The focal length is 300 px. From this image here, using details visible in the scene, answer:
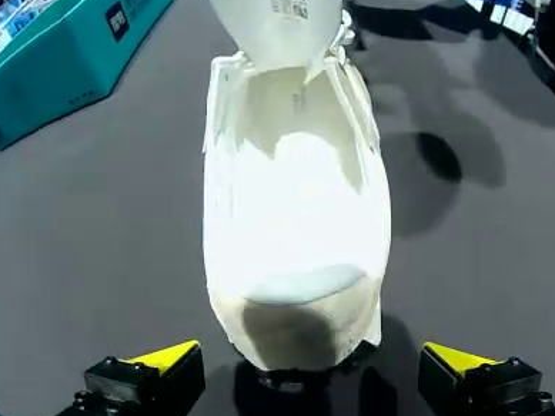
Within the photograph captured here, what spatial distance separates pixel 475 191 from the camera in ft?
0.669

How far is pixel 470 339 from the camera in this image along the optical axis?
0.152 metres

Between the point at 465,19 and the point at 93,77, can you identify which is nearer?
the point at 93,77

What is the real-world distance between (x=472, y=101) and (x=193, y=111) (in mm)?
289

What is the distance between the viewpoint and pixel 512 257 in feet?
0.567

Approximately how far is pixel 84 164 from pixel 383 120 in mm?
312

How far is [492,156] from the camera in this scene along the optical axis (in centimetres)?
21.9

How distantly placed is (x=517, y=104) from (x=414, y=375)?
0.312 m

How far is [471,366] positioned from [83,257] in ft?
0.929

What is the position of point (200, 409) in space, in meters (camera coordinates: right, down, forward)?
(-0.055, 0.126, 0.158)

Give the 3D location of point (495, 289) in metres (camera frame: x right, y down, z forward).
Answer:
(0.150, 0.055, 0.164)

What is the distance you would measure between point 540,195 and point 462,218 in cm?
9.5

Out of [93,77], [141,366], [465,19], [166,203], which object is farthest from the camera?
[465,19]

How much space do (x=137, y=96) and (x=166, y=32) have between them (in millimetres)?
181

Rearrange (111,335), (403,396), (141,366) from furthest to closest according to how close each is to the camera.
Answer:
(111,335), (403,396), (141,366)

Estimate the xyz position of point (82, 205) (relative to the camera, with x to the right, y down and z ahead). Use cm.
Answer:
(-19.7, -0.8, 25.7)

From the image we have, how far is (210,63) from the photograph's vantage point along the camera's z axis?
13.25 inches

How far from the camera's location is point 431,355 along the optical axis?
3.23 inches

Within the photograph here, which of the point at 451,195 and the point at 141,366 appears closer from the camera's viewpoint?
the point at 141,366

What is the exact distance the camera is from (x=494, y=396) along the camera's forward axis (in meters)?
0.048

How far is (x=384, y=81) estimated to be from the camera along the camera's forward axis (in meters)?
0.280

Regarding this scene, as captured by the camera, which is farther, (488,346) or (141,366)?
(488,346)

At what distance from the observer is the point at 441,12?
373 mm
